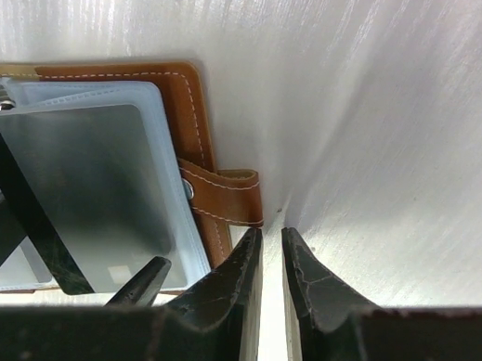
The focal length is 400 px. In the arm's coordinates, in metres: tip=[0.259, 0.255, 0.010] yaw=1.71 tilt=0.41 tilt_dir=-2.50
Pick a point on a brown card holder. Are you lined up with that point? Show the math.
Brown card holder: pixel (226, 199)
Spot straight below the gripper: (272, 229)
Gap right in the image: about -0.015 m
Gap up in the image: about 0.014 m
Image right, in the arm's axes = (cos(yaw), sin(yaw)) = (cos(1.71), sin(1.71)) = (-0.139, 0.990)
Image up, in the arm's axes = (-sin(yaw), cos(yaw)) = (-0.990, -0.139)
Move = gap right * image right + gap up * image up = -0.015 * (-0.139, 0.990) + 0.014 * (-0.990, -0.139) = (-0.012, -0.017) m
New position = tip + move = (0.259, 0.255) + (-0.012, -0.017) = (0.247, 0.238) m
Length of the move = sqrt((-0.012)^2 + (-0.017)^2) = 0.021 m
Lined up (within 0.02 m)? 0.021 >= 0.02, so no
